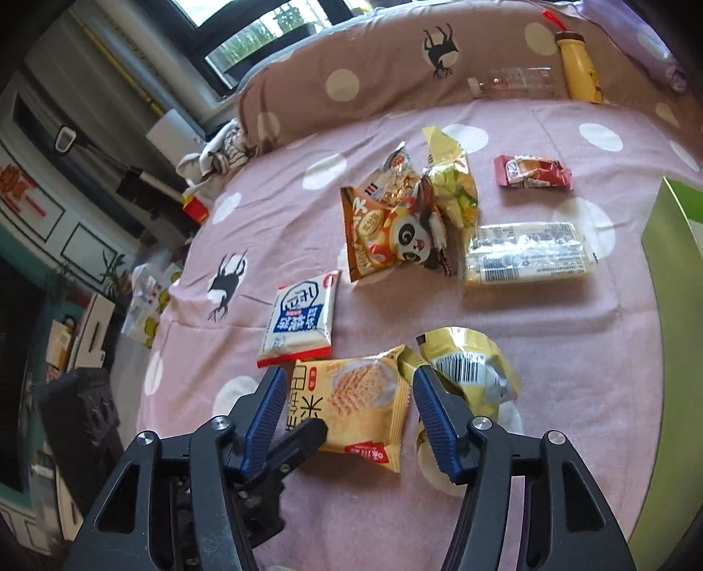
range to the spot at <507, 157>	9 in
shallower of the spot at <247, 421> and the spot at <525, 137>	the spot at <247, 421>
the spot at <520, 276> distance from lens	6 in
